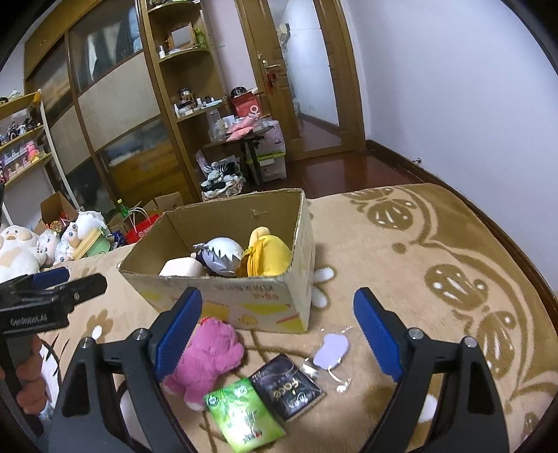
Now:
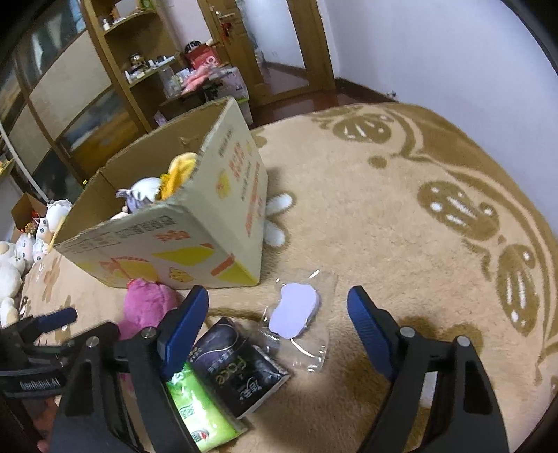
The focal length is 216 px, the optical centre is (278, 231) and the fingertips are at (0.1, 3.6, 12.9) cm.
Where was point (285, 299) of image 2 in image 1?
[326, 344]
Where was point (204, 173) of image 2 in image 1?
[295, 260]
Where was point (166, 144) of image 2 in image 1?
[238, 211]
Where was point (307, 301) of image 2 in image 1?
[341, 346]
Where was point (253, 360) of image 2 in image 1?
[302, 382]
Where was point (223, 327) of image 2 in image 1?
[282, 359]
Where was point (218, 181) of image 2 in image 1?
[299, 263]
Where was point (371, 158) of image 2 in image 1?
[395, 244]
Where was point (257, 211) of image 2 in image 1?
[310, 280]
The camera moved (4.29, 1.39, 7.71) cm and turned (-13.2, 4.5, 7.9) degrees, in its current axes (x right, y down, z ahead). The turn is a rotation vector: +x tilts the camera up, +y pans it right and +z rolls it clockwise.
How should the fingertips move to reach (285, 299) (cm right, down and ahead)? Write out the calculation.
In image 1: (326, 344)
Lens distortion: too large to triangulate
Depth ~ 15.4 cm
Right of the camera ~ 0.5 cm
Down from the camera ~ 5.1 cm
Offset = (right, down, depth) - fingertips = (0.5, 5.1, 15.4) - (0.1, 3.6, 12.9) = (0.4, 1.5, 2.5) cm
If I closed now, would that point be between the fingertips? no
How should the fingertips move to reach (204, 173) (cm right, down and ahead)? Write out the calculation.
In image 1: (295, 260)
Lens distortion: too large to triangulate
Depth ~ 11.4 cm
Right of the camera ~ -4.2 cm
Down from the camera ~ -3.3 cm
Offset = (right, down, depth) - fingertips = (-4.2, -3.3, 11.4) - (0.1, 3.6, 12.9) = (-4.3, -6.9, -1.5) cm
If I closed now, would that point be between the fingertips? no
